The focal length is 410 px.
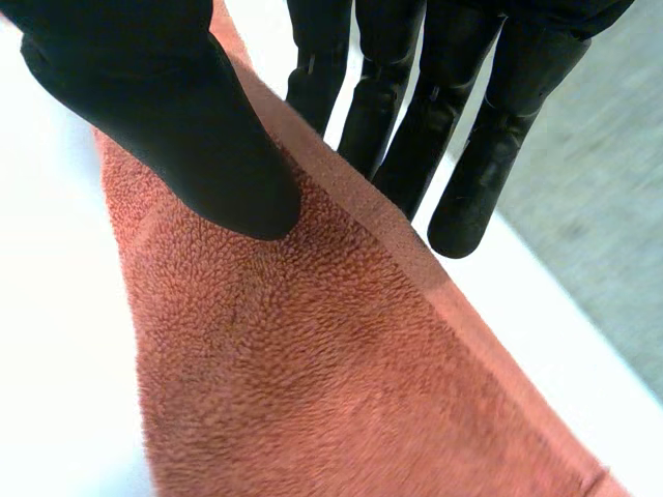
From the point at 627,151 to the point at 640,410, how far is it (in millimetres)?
342

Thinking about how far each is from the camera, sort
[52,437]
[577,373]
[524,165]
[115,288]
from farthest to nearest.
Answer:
[524,165], [577,373], [115,288], [52,437]

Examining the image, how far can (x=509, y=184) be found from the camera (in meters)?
0.660

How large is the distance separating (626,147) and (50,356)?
0.668 m

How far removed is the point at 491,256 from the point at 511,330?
0.122m

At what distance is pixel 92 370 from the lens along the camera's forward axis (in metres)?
0.242

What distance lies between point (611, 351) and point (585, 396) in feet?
0.469

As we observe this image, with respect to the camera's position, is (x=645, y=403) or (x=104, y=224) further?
(x=645, y=403)

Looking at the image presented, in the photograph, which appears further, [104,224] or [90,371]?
[104,224]

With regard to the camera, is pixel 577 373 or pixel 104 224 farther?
pixel 577 373

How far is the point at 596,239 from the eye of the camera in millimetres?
585

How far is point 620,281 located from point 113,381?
63.5cm

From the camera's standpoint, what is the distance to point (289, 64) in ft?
2.087

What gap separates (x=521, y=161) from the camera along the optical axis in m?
0.639

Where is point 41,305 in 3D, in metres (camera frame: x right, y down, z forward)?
(-0.180, 0.038, 0.254)

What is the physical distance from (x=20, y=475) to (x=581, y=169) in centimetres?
68.4

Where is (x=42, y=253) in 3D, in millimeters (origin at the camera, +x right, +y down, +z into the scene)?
(-190, 5, 270)

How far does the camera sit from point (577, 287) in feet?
2.012

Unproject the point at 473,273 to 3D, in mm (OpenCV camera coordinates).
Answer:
(188, 37, 525)

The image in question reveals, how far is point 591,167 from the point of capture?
1.883 feet

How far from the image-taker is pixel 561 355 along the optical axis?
0.514 metres

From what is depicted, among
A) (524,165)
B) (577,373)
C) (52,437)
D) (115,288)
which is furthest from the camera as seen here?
(524,165)

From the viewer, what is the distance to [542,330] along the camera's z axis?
527mm
